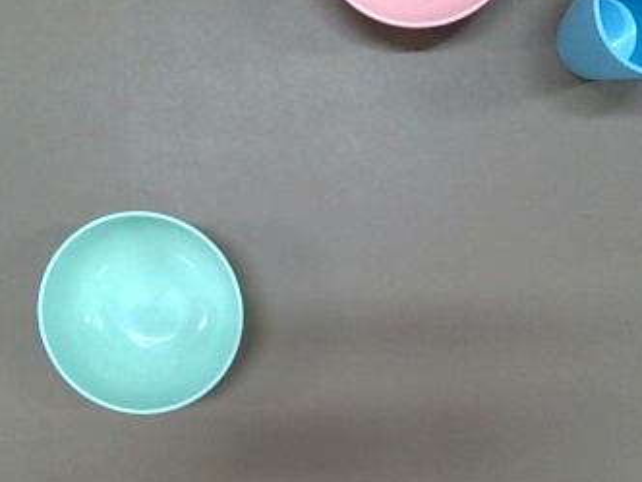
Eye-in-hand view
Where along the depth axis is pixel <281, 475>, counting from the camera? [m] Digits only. 0.547
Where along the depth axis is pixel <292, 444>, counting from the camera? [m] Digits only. 0.546
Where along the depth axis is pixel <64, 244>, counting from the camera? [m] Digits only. 0.491
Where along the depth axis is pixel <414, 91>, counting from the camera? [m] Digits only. 0.530
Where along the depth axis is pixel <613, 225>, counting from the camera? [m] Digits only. 0.538
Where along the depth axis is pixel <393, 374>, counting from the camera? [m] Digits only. 0.543
